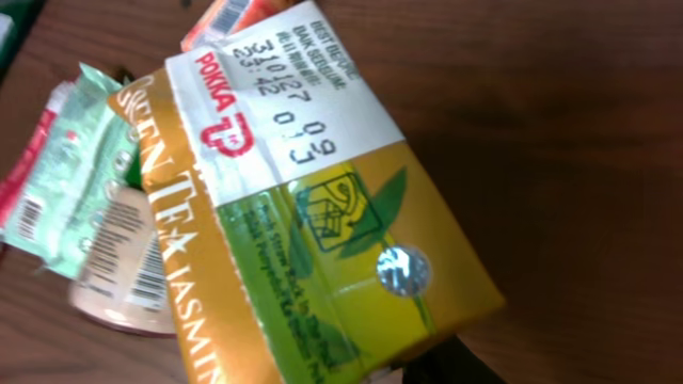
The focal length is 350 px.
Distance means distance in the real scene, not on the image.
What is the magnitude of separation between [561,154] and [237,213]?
0.654 feet

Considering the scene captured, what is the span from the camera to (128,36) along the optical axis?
0.264 meters

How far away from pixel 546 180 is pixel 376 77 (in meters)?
0.120

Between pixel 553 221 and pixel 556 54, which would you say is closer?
pixel 553 221

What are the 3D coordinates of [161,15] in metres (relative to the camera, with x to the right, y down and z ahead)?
(-0.136, -0.135, 0.265)

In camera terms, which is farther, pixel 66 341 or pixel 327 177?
pixel 66 341

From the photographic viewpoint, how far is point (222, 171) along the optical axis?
0.072m

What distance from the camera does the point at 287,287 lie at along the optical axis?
0.202ft

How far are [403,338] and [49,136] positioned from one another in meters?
0.258

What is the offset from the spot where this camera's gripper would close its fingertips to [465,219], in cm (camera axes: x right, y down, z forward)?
(7.3, -1.8, 10.2)

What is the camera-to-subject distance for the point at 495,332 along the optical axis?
181 mm

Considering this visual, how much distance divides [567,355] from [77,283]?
0.236 metres

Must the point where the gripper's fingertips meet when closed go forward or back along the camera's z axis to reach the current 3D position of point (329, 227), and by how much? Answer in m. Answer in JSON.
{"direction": "back", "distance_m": 0.029}

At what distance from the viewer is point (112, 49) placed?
0.864 feet

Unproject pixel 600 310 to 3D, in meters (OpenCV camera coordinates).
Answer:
(0.135, 0.062, 0.177)

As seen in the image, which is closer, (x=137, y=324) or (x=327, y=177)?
(x=327, y=177)

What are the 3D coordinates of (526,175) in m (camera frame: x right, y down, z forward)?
(0.108, -0.009, 0.198)

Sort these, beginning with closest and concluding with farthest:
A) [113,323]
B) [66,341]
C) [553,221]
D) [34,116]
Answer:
[113,323], [553,221], [66,341], [34,116]

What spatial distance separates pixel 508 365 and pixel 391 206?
0.159 m

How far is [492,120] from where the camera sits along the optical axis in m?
0.209

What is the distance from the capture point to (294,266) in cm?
6.3

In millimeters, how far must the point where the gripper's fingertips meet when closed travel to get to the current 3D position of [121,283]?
106

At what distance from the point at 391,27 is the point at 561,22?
0.353ft

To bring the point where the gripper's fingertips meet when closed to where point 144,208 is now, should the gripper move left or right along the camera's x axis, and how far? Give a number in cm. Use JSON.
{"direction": "left", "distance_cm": 8.5}

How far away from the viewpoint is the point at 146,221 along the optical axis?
15.1 centimetres

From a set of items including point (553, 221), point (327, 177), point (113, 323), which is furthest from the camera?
point (553, 221)

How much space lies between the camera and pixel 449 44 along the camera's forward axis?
22.5cm
